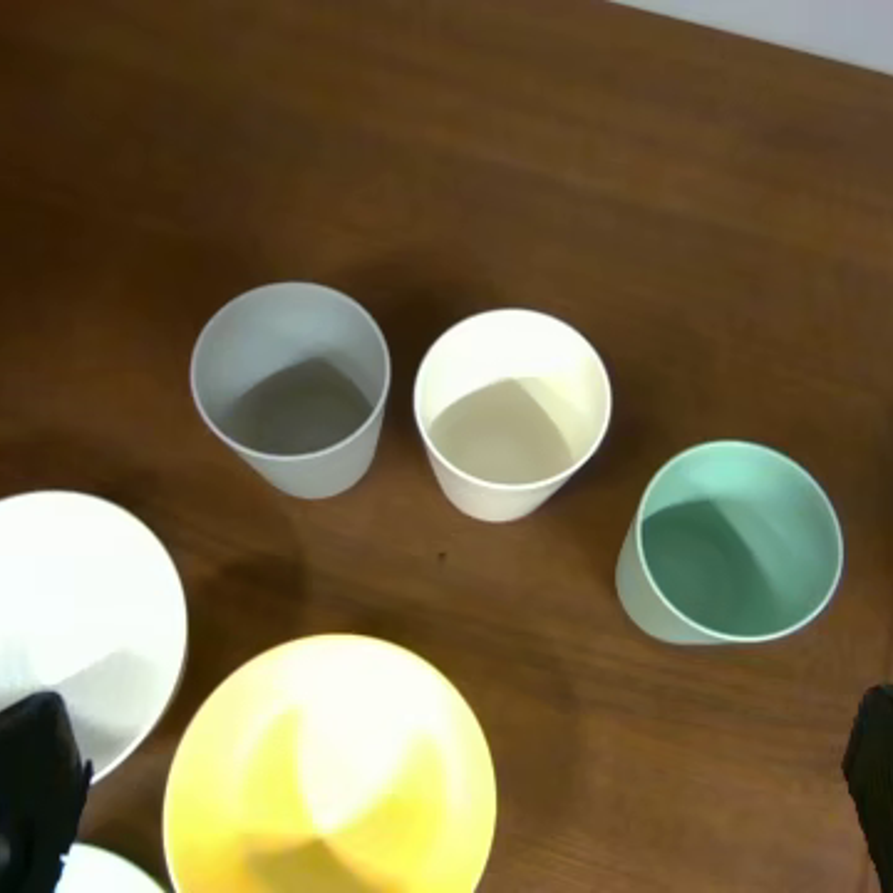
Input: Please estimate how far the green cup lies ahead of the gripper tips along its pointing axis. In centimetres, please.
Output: Approx. 24.0 centimeters.
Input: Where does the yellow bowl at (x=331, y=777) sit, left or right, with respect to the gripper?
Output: Left.
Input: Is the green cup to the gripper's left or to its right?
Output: Right.
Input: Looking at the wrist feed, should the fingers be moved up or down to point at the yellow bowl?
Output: Down.
